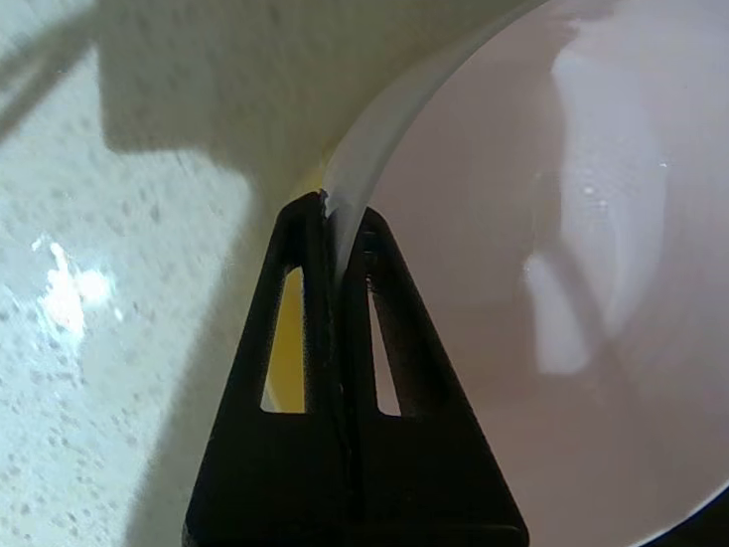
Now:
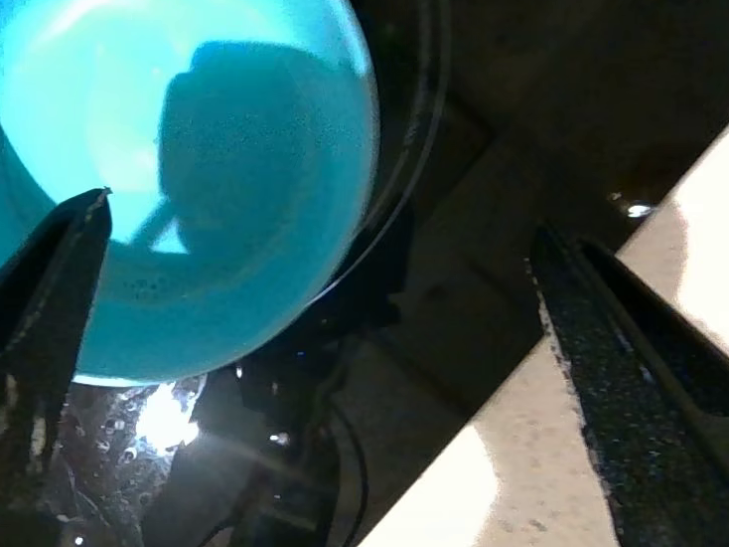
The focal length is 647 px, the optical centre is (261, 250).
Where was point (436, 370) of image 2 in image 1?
out of view
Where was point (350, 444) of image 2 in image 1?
out of view
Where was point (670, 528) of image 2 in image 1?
on the gripper
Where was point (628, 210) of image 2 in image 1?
out of view
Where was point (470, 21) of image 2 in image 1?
out of view
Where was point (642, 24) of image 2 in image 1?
out of view
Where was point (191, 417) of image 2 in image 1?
out of view
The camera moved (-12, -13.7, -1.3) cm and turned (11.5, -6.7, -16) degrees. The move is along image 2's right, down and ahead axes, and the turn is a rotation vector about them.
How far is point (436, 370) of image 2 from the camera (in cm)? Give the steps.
Same point in image 1: out of view, so can't triangulate
Depth ≈ 20.6 cm
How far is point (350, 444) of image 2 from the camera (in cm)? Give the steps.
Same point in image 1: out of view, so can't triangulate
Depth ≈ 20.8 cm
